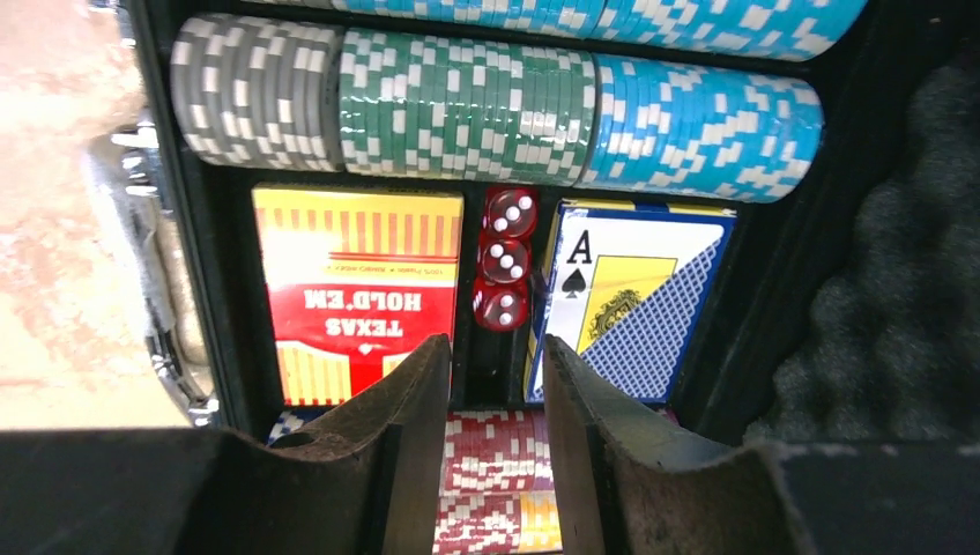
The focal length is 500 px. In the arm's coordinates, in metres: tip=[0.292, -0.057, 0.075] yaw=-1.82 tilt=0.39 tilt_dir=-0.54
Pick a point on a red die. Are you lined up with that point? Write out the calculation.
Red die: pixel (498, 300)
Spot straight below the gripper: (481, 309)
Offset right in the picture ≈ 0.006 m
Offset up in the picture ≈ 0.004 m
Picture right, in the arm's axes = (cos(yaw), sin(yaw)) = (cos(-1.82), sin(-1.82)) = (-0.247, -0.969)
Picture up, in the arm's axes = (-sin(yaw), cos(yaw)) = (0.969, -0.247)
Move = offset right · picture right + offset up · picture up = 0.006 · (-0.247, -0.969) + 0.004 · (0.969, -0.247) = (0.002, -0.007) m
New position = tip + move = (0.292, -0.057) + (0.002, -0.007) = (0.294, -0.064) m
Length of the move = √(0.002² + (-0.007)²) = 0.007 m
Lined up (within 0.02 m)? 0.007 < 0.02, so yes
